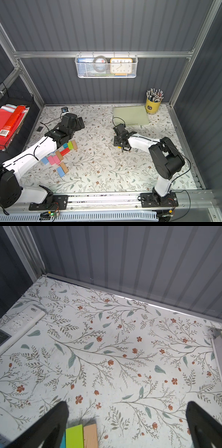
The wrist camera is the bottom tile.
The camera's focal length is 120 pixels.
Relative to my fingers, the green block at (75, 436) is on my left.
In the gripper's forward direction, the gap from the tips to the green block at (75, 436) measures 6.6 centimeters.
